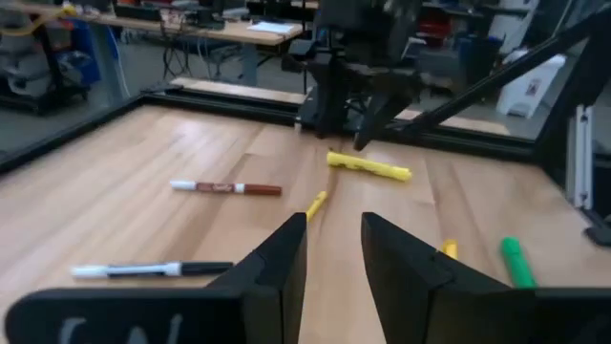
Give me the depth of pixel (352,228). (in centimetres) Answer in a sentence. The distance between the lens and pixel (352,228) is 34.9 cm.
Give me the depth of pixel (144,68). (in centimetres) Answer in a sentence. The distance between the lens and pixel (144,68) is 330.7 cm.
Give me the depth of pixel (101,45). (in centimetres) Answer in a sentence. The distance between the lens and pixel (101,45) is 231.7 cm.
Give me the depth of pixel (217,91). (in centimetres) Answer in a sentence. The distance between the lens and pixel (217,91) is 68.7 cm.
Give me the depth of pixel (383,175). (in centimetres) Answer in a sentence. The distance between the lens and pixel (383,175) is 44.6 cm.
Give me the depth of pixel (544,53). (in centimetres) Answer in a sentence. The distance between the lens and pixel (544,53) is 43.2 cm.
